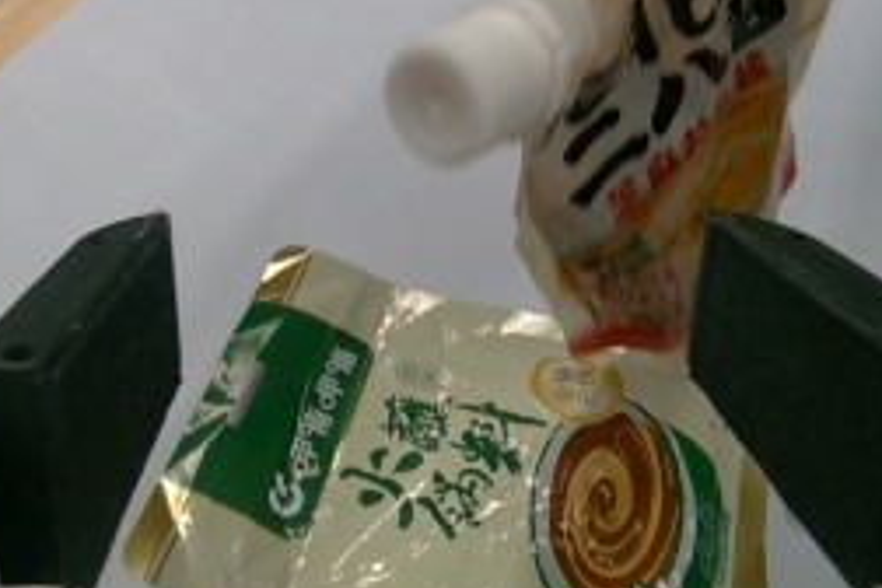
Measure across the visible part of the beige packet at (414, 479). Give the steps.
Actual span ≈ 17.3 cm
Opposite edges: (195, 417), (760, 579)
Span in pixels = sqrt((760 - 195)^2 + (579 - 417)^2) = 588 px
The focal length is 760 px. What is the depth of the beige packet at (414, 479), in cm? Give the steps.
Distance from the camera = focal length * actual span / span in pixels = 760 * 17.3 / 588 = 22.4 cm
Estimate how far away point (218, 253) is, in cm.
31.0
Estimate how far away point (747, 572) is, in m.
0.21
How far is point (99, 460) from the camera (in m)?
0.07
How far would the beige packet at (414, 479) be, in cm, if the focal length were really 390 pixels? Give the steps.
Distance from the camera = focal length * actual span / span in pixels = 390 * 17.3 / 588 = 11.5 cm
